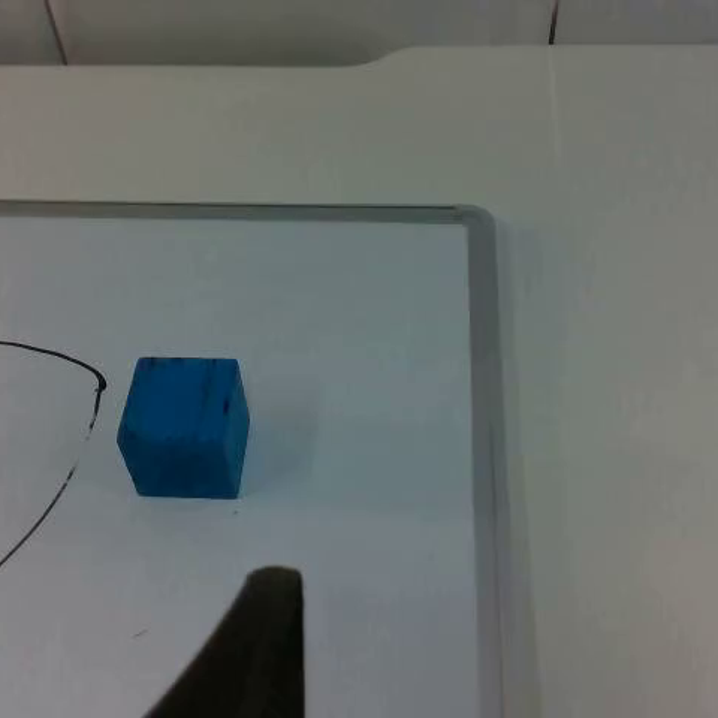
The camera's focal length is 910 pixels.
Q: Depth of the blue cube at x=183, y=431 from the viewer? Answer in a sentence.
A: From the lens, the blue cube at x=183, y=431 is about 41.1 centimetres away.
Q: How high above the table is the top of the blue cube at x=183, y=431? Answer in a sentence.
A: Measured up from the table, the highest point of the blue cube at x=183, y=431 is at 5.4 centimetres.
